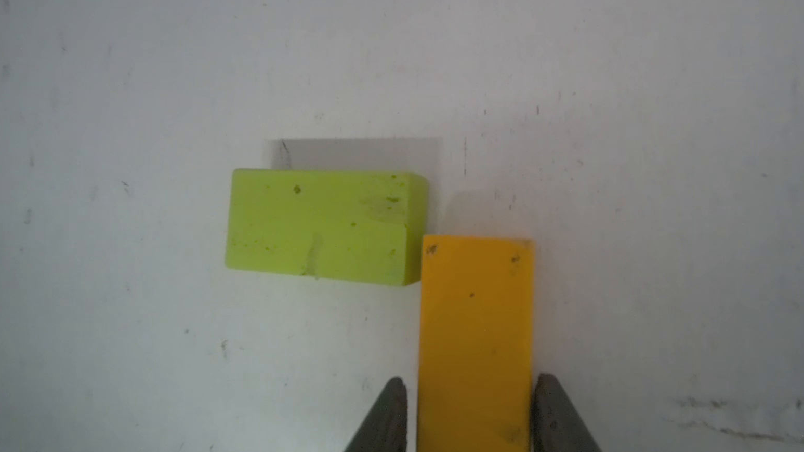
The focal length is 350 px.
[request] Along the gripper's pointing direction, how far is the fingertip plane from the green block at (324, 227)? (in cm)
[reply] around 2.0 centimetres
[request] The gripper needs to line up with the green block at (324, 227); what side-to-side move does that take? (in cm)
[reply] left: 3.8 centimetres
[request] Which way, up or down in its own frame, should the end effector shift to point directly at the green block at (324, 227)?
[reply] up
